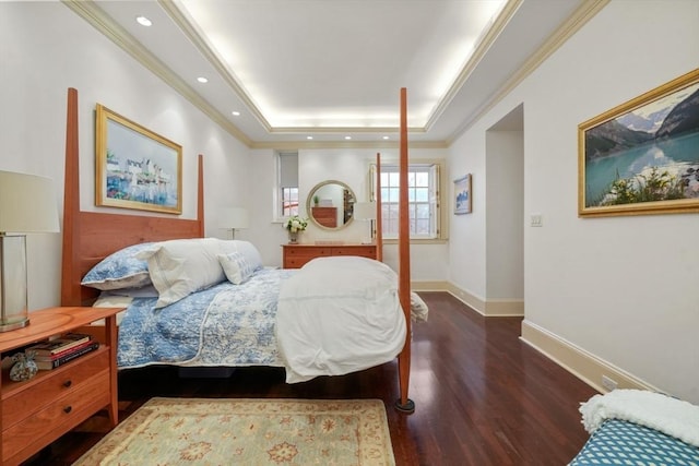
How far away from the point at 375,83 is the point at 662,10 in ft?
7.90

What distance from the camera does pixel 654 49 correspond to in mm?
1580

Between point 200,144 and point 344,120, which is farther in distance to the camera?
point 344,120

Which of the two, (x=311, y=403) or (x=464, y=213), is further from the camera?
(x=464, y=213)

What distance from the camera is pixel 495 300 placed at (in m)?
3.62

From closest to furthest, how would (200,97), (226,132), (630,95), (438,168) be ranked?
(630,95) < (200,97) < (226,132) < (438,168)

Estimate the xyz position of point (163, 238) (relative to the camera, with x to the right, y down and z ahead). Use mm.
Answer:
(-1707, 50, 2629)

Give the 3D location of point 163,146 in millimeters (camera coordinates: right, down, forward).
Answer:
(-1733, -803, 2668)

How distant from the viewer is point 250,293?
1950 mm

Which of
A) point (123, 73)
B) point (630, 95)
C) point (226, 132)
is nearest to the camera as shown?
point (630, 95)

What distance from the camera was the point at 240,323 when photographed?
68.2 inches

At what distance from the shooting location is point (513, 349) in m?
2.61

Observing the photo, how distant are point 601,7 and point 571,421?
2.61m

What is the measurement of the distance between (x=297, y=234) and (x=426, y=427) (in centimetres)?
374

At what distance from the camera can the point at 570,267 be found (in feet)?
7.30

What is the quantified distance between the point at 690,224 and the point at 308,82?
11.2ft

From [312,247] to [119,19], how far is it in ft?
10.4

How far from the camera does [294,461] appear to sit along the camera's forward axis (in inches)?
53.5

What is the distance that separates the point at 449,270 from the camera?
4922mm

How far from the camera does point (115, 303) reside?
1845mm

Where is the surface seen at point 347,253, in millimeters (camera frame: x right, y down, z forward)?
(-25, 322, 4449)

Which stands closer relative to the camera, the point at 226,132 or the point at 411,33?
the point at 411,33

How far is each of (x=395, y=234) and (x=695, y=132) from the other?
12.8 feet
